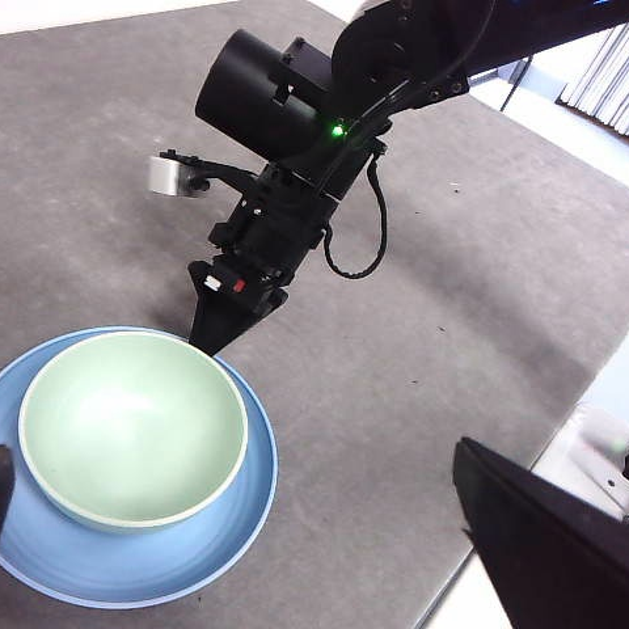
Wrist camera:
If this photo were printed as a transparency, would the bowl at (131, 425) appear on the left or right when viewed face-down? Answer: right
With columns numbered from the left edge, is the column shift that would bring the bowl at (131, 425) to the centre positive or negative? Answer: positive
